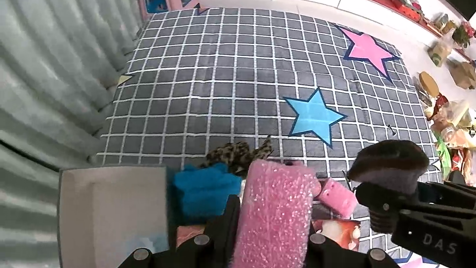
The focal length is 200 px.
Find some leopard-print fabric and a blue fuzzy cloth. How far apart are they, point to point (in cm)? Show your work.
Leopard-print fabric: pixel (230, 152), depth ≈ 28.6 cm
Blue fuzzy cloth: pixel (204, 189), depth ≈ 22.5 cm
Gap in the image plane ≈ 4.7 cm
Depth gap = 28.6 - 22.5 = 6.1 cm
Distance = √(gap in the image plane² + depth gap²) = √(4.7² + 6.1²) = 7.7 cm
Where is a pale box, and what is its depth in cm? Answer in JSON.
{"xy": [111, 215], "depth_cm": 27.7}
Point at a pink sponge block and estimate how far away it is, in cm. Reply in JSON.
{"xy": [272, 222], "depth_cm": 7.9}
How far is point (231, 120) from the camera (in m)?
0.364
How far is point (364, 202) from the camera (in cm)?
14.2
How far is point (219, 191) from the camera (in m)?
0.230
